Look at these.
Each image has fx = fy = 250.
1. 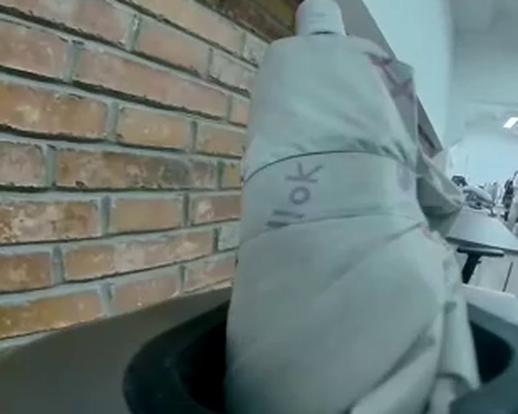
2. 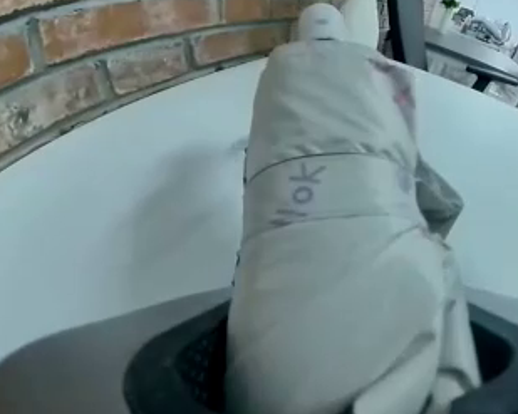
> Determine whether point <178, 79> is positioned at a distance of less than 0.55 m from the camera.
Yes
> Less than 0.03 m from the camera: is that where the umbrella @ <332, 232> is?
No
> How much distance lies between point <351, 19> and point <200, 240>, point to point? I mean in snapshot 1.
0.589 m
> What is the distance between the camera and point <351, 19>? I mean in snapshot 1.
I'd estimate 0.476 m.
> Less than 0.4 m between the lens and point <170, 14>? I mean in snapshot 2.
Yes
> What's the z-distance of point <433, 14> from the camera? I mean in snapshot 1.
Around 0.958 m.
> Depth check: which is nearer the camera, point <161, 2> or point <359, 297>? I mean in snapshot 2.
Point <359, 297> is closest.
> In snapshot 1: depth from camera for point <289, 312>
About 0.062 m from the camera.
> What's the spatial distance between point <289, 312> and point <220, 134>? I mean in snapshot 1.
I get 0.404 m.
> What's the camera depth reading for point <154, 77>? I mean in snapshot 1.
0.328 m from the camera.
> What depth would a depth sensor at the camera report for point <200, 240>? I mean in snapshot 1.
That's 0.456 m.
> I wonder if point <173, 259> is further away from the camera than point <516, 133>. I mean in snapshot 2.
No
